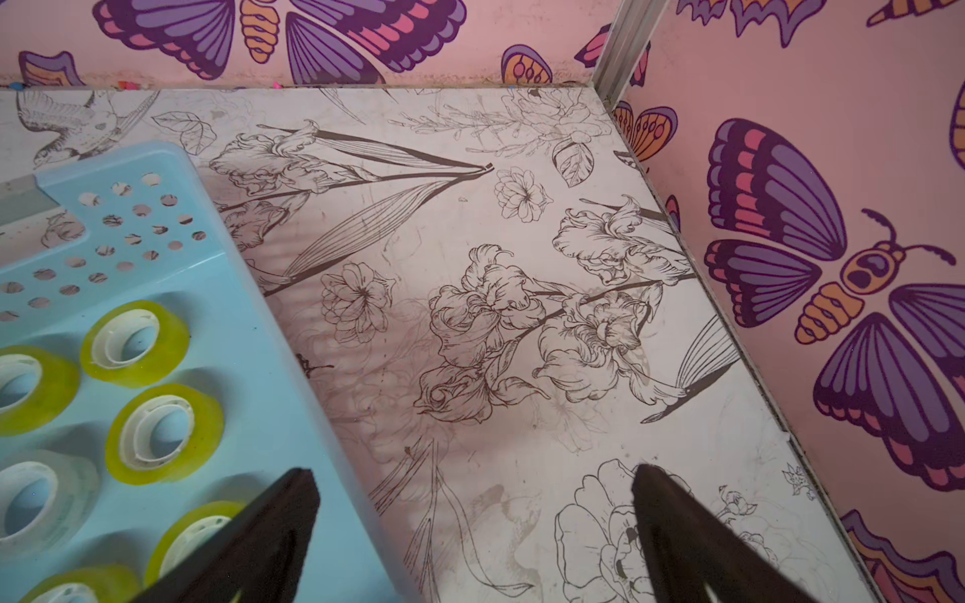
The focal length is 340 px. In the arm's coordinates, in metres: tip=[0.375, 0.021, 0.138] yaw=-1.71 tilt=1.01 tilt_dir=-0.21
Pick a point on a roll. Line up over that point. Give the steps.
Roll: at (138, 371)
Spot straight below the gripper: (450, 504)
Offset right in the picture ≈ -0.191 m
Offset up in the picture ≈ 0.060 m
Picture right, in the arm's axes = (cos(yaw), sin(yaw)) = (cos(-1.71), sin(-1.71)) = (-0.139, -0.990)
Picture up, in the arm's axes = (-sin(yaw), cos(yaw)) = (0.990, -0.139)
Move = offset right * picture right + offset up * picture up = -0.191 * (-0.139, -0.990) + 0.060 * (0.990, -0.139) = (0.086, 0.181) m
Target = tip + move = (0.375, 0.021) + (0.086, 0.181) = (0.461, 0.202) m
Length of the move = sqrt(0.086^2 + 0.181^2) = 0.200 m
Lined up before the move (within 0.02 m)? 0.200 >= 0.02, so no
